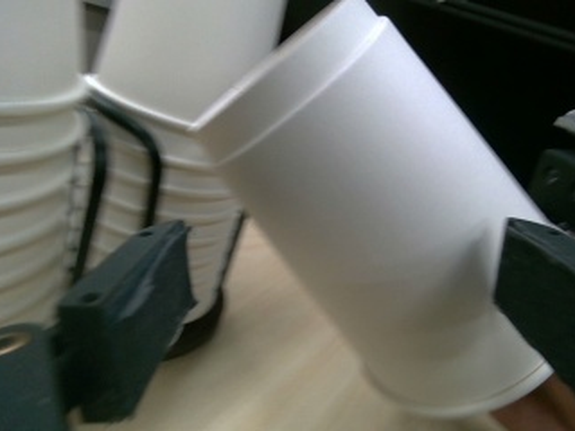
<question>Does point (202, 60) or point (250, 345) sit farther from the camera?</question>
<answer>point (250, 345)</answer>
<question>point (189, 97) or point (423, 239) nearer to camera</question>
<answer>point (423, 239)</answer>
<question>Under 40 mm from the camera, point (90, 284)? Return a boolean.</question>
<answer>false</answer>
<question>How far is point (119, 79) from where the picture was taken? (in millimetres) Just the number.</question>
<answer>175</answer>
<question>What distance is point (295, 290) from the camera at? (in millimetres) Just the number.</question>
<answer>329</answer>
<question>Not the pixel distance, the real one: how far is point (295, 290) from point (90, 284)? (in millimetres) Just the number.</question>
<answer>266</answer>
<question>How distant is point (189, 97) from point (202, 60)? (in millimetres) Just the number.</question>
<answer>17</answer>
